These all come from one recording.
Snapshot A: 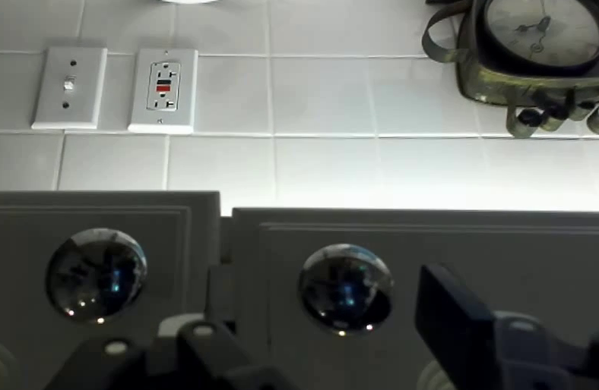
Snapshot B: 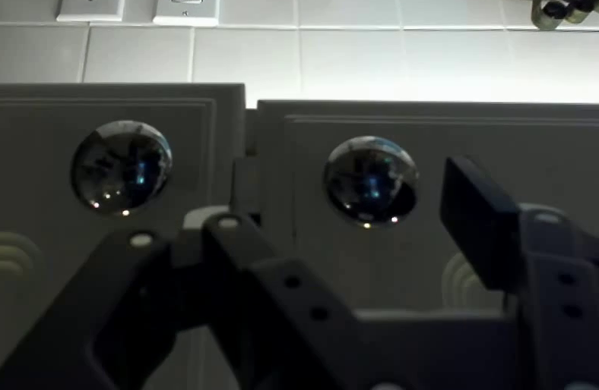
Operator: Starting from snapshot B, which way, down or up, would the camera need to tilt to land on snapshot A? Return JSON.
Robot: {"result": "up"}
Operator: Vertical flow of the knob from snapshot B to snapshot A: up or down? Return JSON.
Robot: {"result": "down"}
